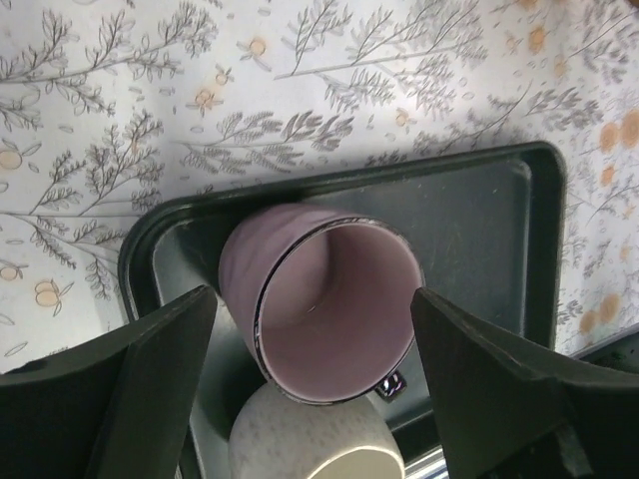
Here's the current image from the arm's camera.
point column 152, row 28 vs point column 338, row 225 depth delta: 29 millimeters.
point column 622, row 284 vs point column 312, row 147 depth delta: 209 millimeters.
point column 543, row 173 vs point column 64, row 54 depth delta: 151 millimeters.
depth of point column 317, row 335: 230 millimeters.
range point column 64, row 54 to point column 312, row 147: 133 millimeters.
3D dist point column 543, row 173 to point column 622, row 284: 233 millimeters.
